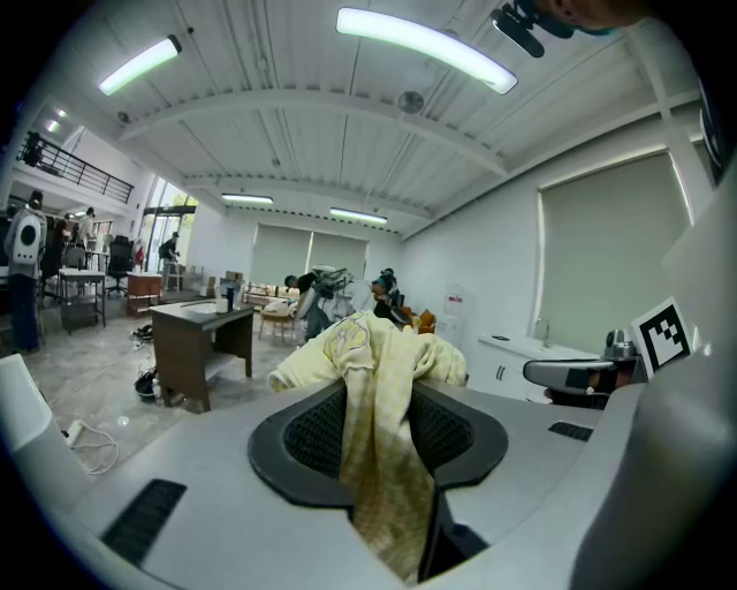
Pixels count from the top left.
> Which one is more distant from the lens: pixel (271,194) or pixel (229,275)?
Pixel (229,275) is deeper.
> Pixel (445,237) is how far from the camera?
311 cm, roughly.
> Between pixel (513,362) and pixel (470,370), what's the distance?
Just about 107 cm.
